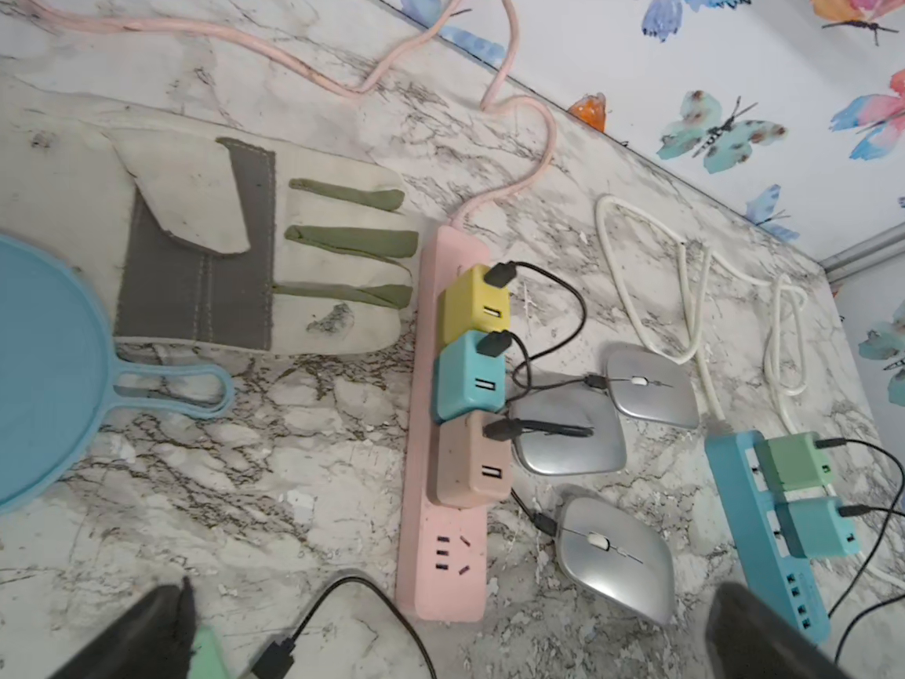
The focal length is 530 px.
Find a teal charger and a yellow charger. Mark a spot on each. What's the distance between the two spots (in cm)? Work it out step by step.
Teal charger: at (471, 363), depth ≈ 28.2 cm
Yellow charger: at (471, 304), depth ≈ 30.1 cm
Difference across the image ≈ 2.9 cm
Depth difference = 30.1 - 28.2 = 1.9 cm
Straight-line distance = sqrt(difference across the image^2 + depth difference^2) = sqrt(2.9^2 + 1.9^2) = 3.5 cm
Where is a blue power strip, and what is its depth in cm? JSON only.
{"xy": [780, 575], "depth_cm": 42.9}
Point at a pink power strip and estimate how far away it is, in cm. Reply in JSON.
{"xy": [441, 559], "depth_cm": 28.2}
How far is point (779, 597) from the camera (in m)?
0.428
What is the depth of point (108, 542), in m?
0.233
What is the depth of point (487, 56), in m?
0.550
